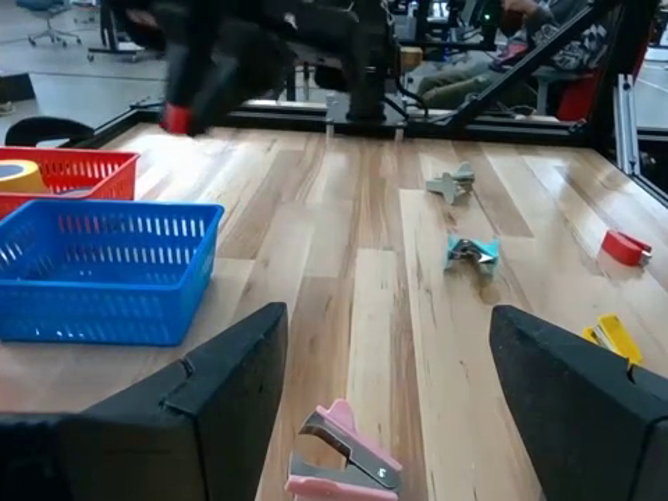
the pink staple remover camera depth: 22 centimetres.
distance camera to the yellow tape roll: 40 centimetres.
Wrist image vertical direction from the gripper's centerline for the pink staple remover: Down.
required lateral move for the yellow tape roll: Left.
